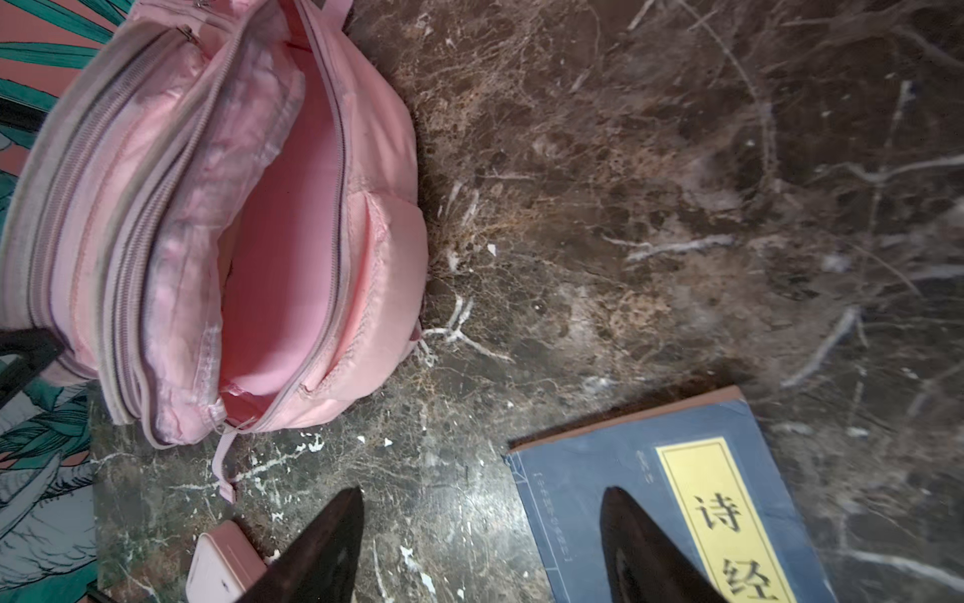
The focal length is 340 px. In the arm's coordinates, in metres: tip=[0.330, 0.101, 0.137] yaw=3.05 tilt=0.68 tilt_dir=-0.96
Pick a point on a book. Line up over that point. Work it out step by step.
Book: pixel (684, 453)
Where the gripper would land: (569, 408)
Error right in the picture ≈ 0.058 m
Error up in the picture ≈ -0.012 m
Picture right, in the arm's axes = (cos(yaw), sin(yaw)) = (cos(3.05), sin(3.05)) = (-0.996, 0.091)
Picture up, in the arm's axes = (-sin(yaw), cos(yaw)) = (-0.091, -0.996)
Move = error right × picture right + error up × picture up = 0.058 × (-0.996, 0.091) + (-0.012) × (-0.091, -0.996) = (-0.057, 0.017) m
Target = tip + move = (0.330, 0.101) + (-0.057, 0.017) = (0.273, 0.118) m
Distance to move = √((-0.057)² + 0.017²) = 0.059 m
Lined up before the move (within 0.02 m)? 0.059 ≥ 0.02, so no
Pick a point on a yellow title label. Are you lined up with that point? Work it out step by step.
Yellow title label: pixel (714, 501)
Where the gripper would land: (569, 408)
Error right in the picture ≈ 0.070 m
Error up in the picture ≈ -0.030 m
Picture right, in the arm's axes = (cos(yaw), sin(yaw)) = (cos(3.05), sin(3.05)) = (-0.996, 0.091)
Picture up, in the arm's axes = (-sin(yaw), cos(yaw)) = (-0.091, -0.996)
Move = error right × picture right + error up × picture up = 0.070 × (-0.996, 0.091) + (-0.030) × (-0.091, -0.996) = (-0.067, 0.036) m
Target = tip + move = (0.330, 0.101) + (-0.067, 0.036) = (0.263, 0.137) m
Distance to move = √((-0.067)² + 0.036²) = 0.076 m
Lined up (within 0.02 m)? 0.076 ≥ 0.02, so no
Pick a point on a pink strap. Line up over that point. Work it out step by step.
Pink strap: pixel (229, 497)
Where the gripper would land: (569, 408)
Error right in the picture ≈ -0.367 m
Error up in the picture ≈ -0.126 m
Picture right, in the arm's axes = (cos(yaw), sin(yaw)) = (cos(3.05), sin(3.05)) = (-0.996, 0.091)
Picture up, in the arm's axes = (-sin(yaw), cos(yaw)) = (-0.091, -0.996)
Move = error right × picture right + error up × picture up = -0.367 × (-0.996, 0.091) + (-0.126) × (-0.091, -0.996) = (0.377, 0.092) m
Target = tip + move = (0.330, 0.101) + (0.377, 0.092) = (0.707, 0.193) m
Distance to move = √(0.377² + 0.092²) = 0.388 m
Lined up before the move (within 0.02 m)? 0.388 ≥ 0.02, so no
